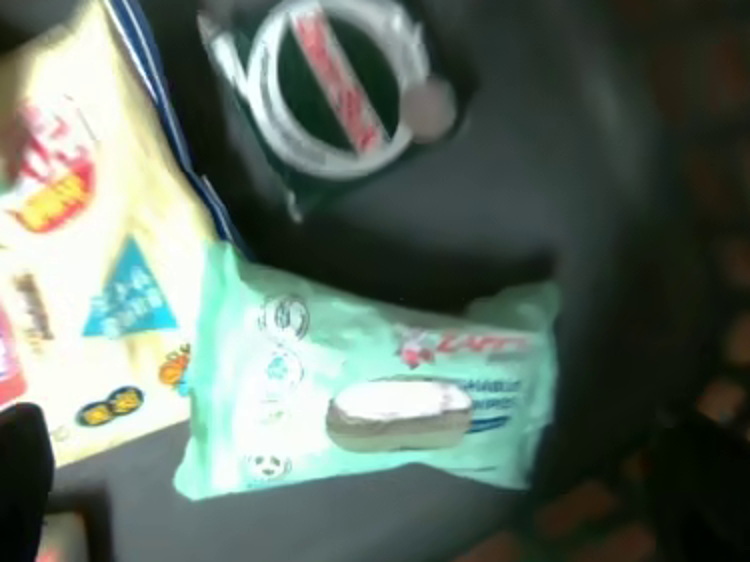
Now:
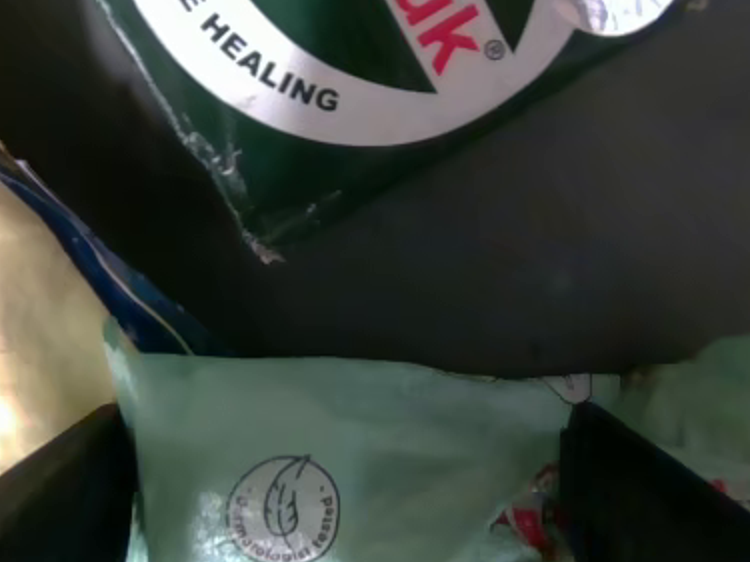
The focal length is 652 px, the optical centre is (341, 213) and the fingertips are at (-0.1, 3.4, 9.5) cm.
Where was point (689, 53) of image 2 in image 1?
[464, 150]
